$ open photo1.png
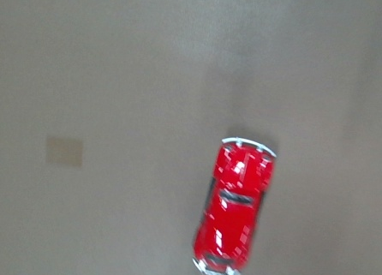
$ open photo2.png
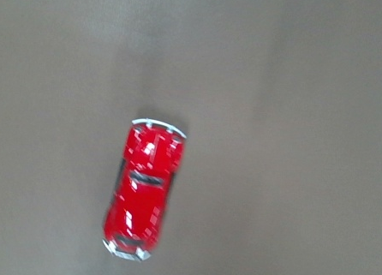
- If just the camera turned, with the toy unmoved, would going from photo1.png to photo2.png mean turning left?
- no
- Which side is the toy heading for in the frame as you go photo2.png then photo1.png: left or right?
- right
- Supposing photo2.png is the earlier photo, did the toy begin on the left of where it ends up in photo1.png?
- yes
